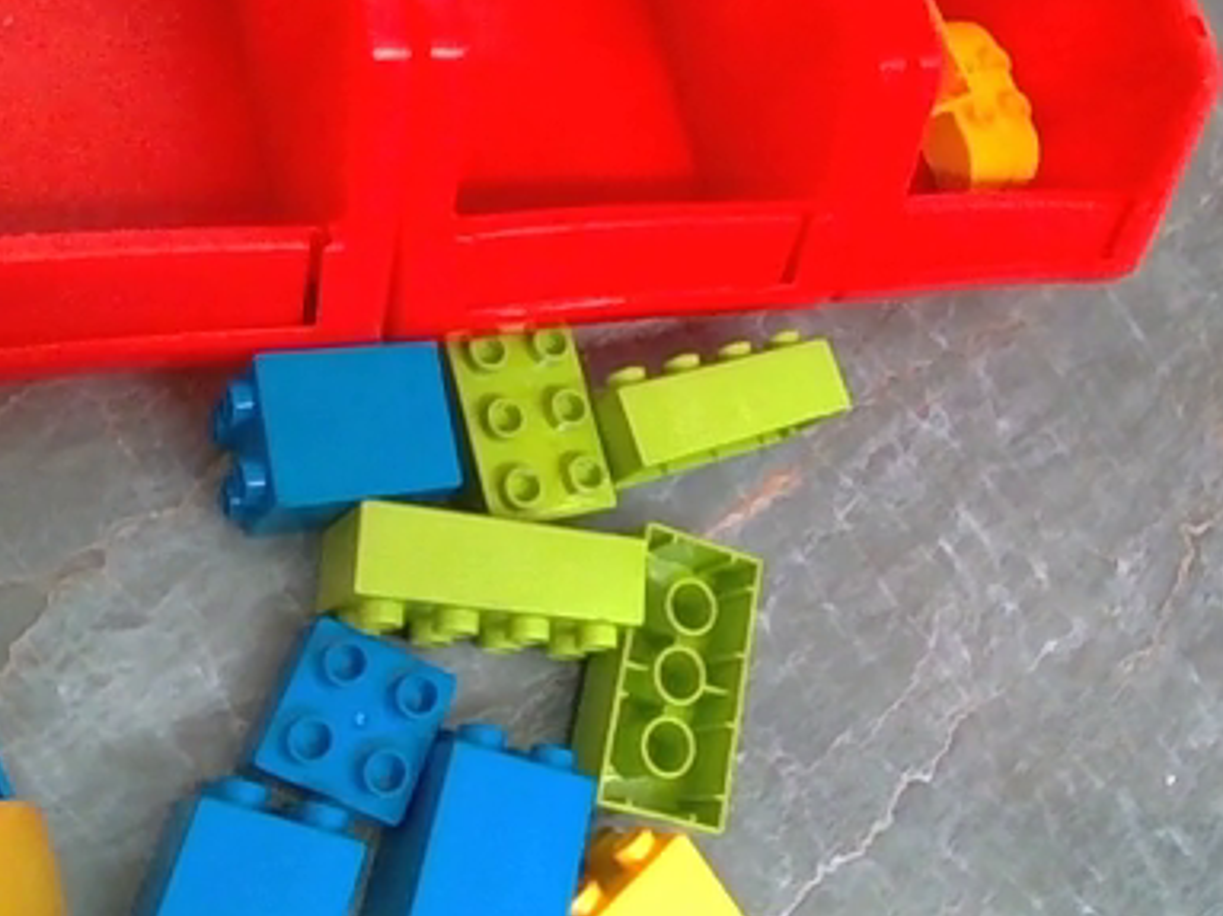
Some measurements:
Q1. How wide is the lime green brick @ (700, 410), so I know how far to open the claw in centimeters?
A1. 2.3 centimeters

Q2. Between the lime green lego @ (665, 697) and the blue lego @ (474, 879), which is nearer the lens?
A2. The blue lego

